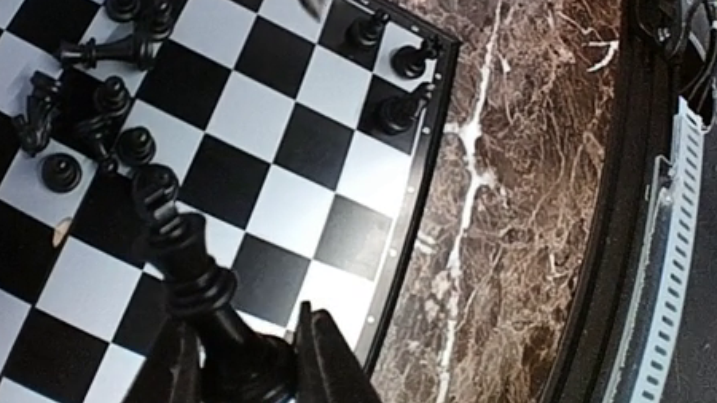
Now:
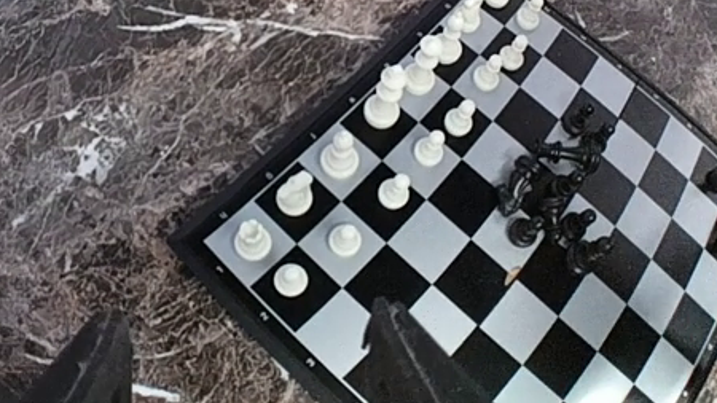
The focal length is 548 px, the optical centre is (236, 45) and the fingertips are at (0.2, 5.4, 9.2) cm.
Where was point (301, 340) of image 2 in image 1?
out of view
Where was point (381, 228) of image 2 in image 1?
out of view
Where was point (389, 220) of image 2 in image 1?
out of view
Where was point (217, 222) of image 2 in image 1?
out of view
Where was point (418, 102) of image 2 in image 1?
out of view
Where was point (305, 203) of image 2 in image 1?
out of view
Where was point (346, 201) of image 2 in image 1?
out of view
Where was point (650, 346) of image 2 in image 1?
[298, 275]
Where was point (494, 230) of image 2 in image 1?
[24, 177]
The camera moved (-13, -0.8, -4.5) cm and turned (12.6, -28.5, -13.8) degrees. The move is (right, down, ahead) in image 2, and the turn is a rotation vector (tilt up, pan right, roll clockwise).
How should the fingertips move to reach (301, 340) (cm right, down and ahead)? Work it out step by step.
Same point in image 1: out of view, so can't triangulate
Depth ≈ 22.9 cm
Right of the camera ≈ 3.1 cm
Down from the camera ≈ 13.8 cm
From the fingertips = (right, down, depth) − fingertips = (3.1, 13.8, 22.9) − (0.2, 5.4, 9.2) = (2.9, 8.4, 13.7) cm
Would closing now pinch that exact spot? no
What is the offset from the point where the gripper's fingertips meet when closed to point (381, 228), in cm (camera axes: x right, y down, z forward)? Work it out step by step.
Same point in image 1: out of view, so can't triangulate
Depth ≈ 25.7 cm
Right of the camera ≈ 7.3 cm
Down from the camera ≈ 9.2 cm
From the fingertips = (right, down, depth) − fingertips = (7.3, 9.2, 25.7) − (0.2, 5.4, 9.2) = (7.1, 3.8, 16.5) cm
Would closing now pinch that exact spot? no
